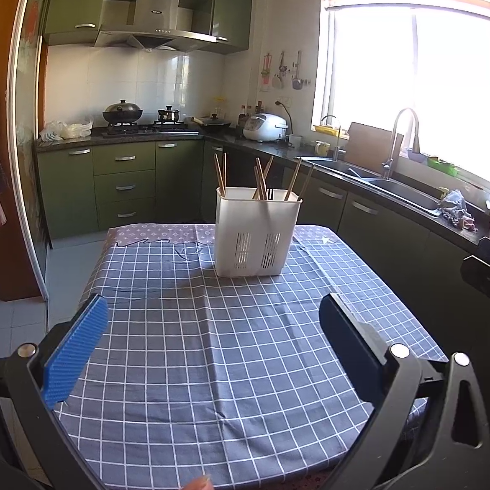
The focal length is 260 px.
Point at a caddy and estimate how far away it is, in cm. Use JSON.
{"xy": [257, 232], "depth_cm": 43.8}
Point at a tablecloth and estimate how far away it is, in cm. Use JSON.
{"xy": [215, 370], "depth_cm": 29.2}
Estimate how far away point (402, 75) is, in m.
1.054
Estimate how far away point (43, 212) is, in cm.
160.9
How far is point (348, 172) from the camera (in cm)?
121.2
